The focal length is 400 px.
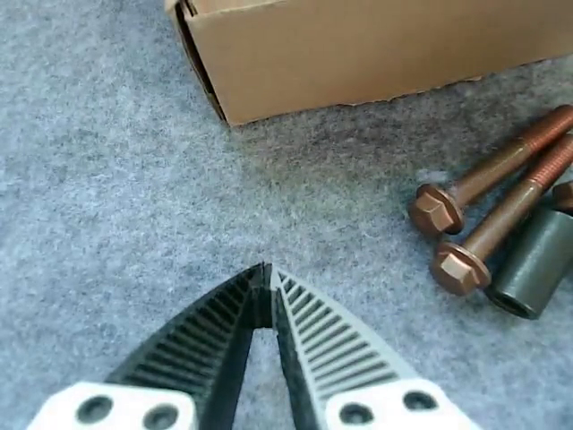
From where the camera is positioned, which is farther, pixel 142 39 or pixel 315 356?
pixel 142 39

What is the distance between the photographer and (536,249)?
0.130 m

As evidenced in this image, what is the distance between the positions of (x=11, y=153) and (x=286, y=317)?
140 mm

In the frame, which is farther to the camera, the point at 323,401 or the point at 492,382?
the point at 492,382

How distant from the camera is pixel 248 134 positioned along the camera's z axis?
0.162 meters

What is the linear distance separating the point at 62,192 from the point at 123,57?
0.207 feet

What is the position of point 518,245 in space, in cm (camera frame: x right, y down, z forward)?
(7.7, 1.0, 13.4)

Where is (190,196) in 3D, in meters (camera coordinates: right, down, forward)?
(-0.037, -0.007, 0.155)

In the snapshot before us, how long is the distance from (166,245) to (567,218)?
0.137 metres

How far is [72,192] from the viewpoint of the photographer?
0.159 metres

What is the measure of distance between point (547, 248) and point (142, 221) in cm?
14.0

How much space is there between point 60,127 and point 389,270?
144mm

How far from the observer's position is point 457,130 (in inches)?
6.14

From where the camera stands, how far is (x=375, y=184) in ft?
0.500

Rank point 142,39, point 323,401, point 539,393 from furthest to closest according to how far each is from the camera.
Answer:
point 142,39 → point 539,393 → point 323,401

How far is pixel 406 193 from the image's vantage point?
5.94 inches

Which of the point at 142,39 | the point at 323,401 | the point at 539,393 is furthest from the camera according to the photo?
the point at 142,39

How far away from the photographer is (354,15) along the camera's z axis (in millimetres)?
111

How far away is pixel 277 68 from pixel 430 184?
6.4 cm

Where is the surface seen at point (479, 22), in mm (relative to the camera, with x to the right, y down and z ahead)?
(61, -60, 127)

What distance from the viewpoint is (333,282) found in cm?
14.5

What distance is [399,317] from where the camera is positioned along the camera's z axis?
0.141 m

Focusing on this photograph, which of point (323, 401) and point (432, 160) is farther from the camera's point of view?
point (432, 160)
